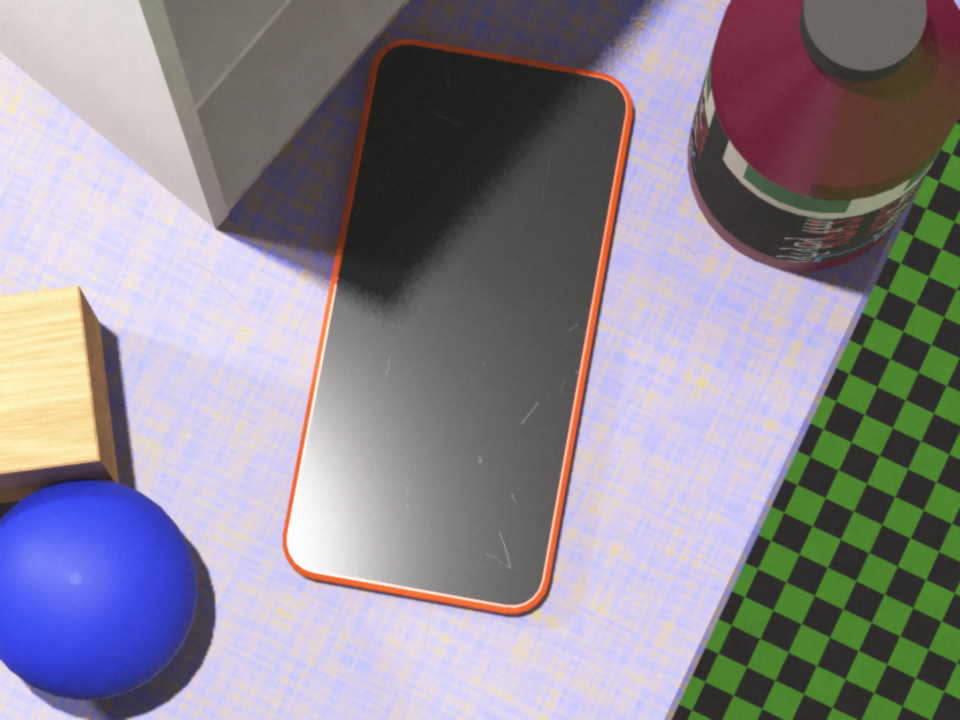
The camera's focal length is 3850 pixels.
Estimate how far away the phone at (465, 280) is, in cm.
110.8
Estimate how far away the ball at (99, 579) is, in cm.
105.0
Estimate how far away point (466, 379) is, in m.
1.093
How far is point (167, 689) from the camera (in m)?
1.087
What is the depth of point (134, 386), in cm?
110.0
